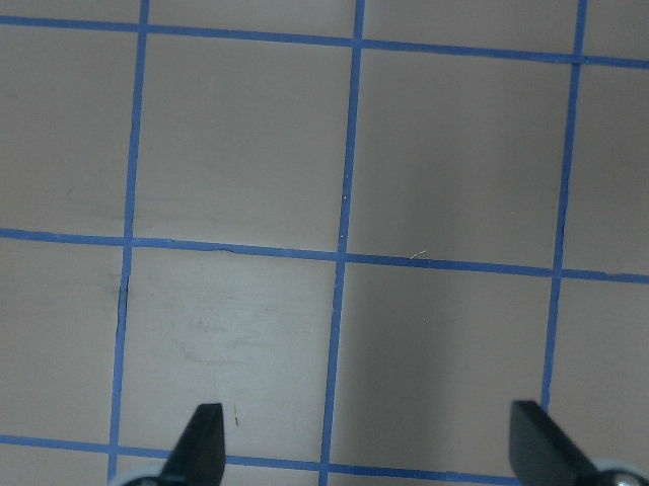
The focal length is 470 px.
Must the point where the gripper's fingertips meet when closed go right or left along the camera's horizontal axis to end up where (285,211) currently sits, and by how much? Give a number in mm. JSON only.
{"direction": "left", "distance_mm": 59}

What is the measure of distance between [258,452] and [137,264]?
252 mm

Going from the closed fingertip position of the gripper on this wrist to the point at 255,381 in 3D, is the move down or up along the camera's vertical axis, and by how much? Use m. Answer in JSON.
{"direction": "down", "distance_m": 0.097}

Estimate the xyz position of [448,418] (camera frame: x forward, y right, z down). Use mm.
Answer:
(528, 136, 195)

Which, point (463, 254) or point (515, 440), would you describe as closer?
point (515, 440)

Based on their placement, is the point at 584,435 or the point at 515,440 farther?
the point at 584,435

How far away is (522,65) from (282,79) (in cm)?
26.7

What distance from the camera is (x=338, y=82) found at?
0.525 meters

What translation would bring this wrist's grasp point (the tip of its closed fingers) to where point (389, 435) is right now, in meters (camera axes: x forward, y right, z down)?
(0.369, 0.058, 0.158)

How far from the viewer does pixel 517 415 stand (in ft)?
0.458

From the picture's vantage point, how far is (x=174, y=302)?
531mm

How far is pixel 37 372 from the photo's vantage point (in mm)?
534

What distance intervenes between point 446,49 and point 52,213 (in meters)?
0.480

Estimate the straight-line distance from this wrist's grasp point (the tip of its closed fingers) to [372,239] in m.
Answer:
0.374

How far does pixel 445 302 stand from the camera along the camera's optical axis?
20.74 inches

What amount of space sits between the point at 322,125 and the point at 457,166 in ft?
0.516

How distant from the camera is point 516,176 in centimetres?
52.4

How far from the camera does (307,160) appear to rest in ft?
1.728

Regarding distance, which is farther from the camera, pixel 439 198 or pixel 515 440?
pixel 439 198

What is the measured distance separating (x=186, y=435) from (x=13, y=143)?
54.1 centimetres

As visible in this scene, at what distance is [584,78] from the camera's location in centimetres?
52.1

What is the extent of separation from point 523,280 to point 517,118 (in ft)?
0.593

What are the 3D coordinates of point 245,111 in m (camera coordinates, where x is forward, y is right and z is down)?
(0.526, -0.091, -0.149)

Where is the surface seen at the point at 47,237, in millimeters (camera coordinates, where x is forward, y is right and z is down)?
(532, -317, -9)

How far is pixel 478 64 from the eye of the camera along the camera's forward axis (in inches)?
20.57
